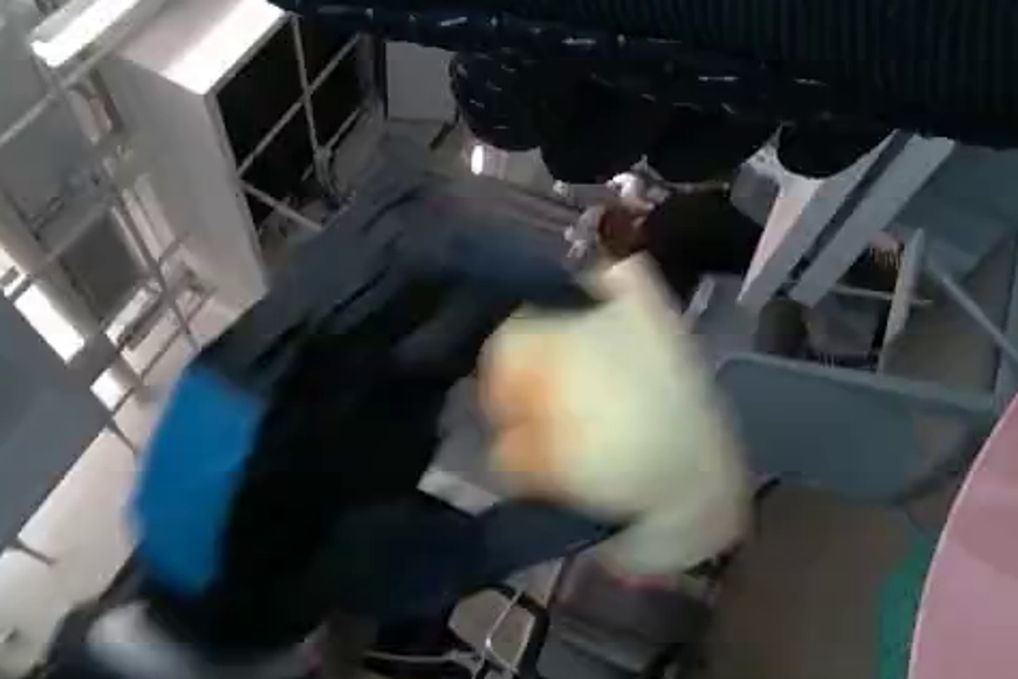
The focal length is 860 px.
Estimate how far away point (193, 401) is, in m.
0.169
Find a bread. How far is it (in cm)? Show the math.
Pixel: (603, 405)
Opposite edges: (548, 313), (676, 568)
Size in the image = sqrt((676 - 548)**2 + (568 - 313)**2) = 285 px
Actual size ~ 5.9 cm
Distance = focal length * actual size / size in the image = 860 * 5.9 / 285 = 17.8 cm
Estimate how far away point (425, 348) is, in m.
0.191
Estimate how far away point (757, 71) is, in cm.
7.2
